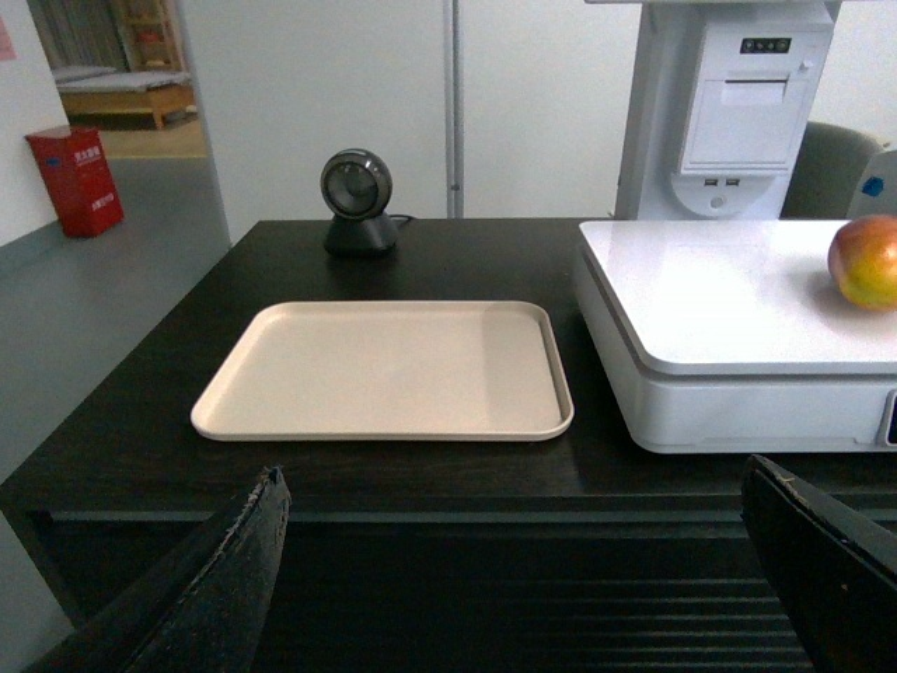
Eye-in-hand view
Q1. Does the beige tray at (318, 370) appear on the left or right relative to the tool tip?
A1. left

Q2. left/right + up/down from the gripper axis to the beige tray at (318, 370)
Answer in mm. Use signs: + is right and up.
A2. -134, -207

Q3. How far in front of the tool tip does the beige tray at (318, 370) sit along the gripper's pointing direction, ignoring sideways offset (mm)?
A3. 356

